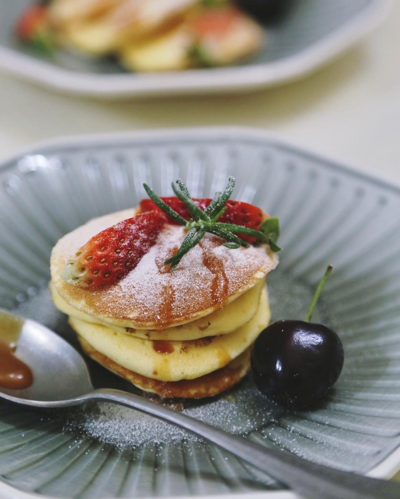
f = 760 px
Q1. How long is the sliced strawberry at x=227, y=217 physically? Tell me briefly.
A1. The longest measurement of the sliced strawberry at x=227, y=217 is around 37 millimeters.

Q2. Tell me if the stack of pancakes at x=170, y=311 would slide into a 100 millimeters opening without touching the sides. Yes or no?
A2. Yes

Q3. wondering how long the dark cherry at x=297, y=359 is
Tell me briefly.
A3. Measured along its longest side, the dark cherry at x=297, y=359 is about 42 millimeters.

Q4. In this image, is the rosemary sprig at x=211, y=221 narrower than 10 millimeters? Yes or no?
A4. No

